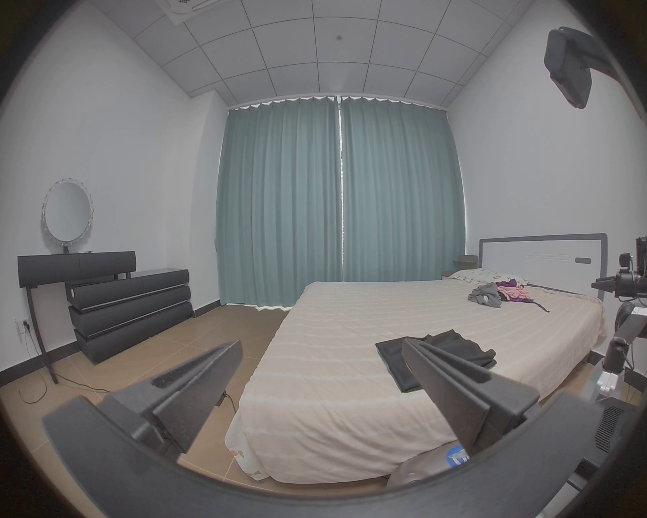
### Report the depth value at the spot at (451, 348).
42.2 cm.

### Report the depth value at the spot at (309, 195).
198.8 cm.

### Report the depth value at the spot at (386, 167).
193.2 cm.

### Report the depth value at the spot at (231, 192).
204.0 cm.

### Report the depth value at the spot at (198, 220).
173.9 cm.

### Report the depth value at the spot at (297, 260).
203.8 cm.

